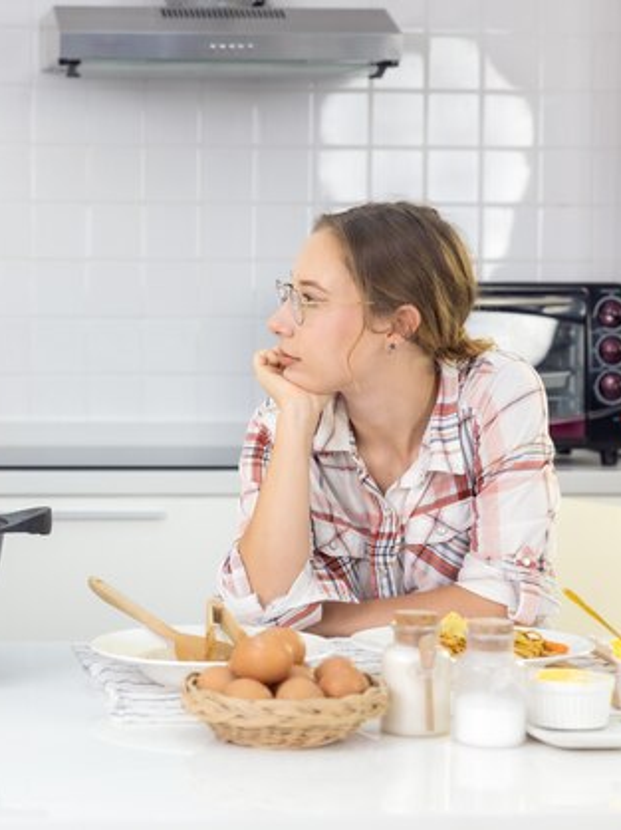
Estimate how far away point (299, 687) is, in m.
1.639
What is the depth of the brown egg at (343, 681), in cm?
165.6
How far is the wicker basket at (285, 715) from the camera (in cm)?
161.7
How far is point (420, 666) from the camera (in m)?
1.706
